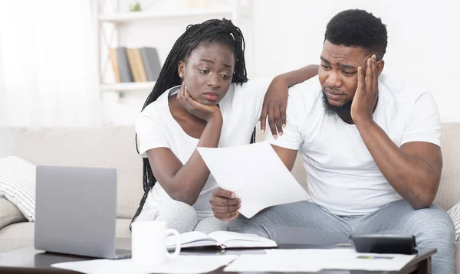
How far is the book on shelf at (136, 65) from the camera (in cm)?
601.7
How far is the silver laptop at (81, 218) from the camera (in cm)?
297.9
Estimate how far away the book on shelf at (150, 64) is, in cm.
600.4
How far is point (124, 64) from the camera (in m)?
6.024
